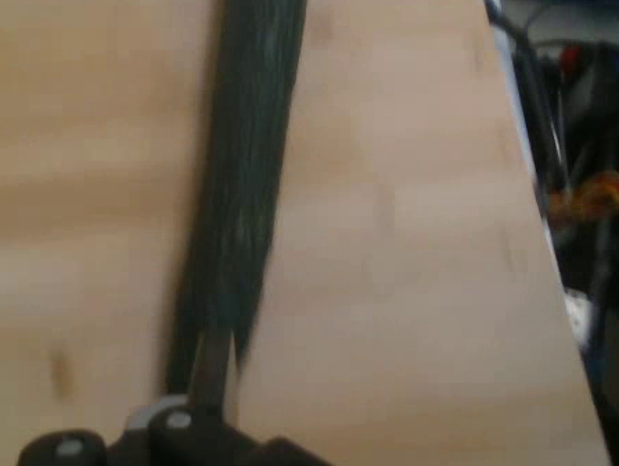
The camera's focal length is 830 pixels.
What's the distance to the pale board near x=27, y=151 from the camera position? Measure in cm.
Roughly 37.3 cm

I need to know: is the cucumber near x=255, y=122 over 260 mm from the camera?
Yep

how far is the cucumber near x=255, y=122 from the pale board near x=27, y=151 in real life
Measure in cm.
Roughly 10.5 cm

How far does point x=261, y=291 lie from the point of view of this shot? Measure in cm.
Roughly 36.1 cm

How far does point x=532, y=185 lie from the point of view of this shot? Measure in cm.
Roughly 40.4 cm

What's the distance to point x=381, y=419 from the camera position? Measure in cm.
Roughly 36.4 cm

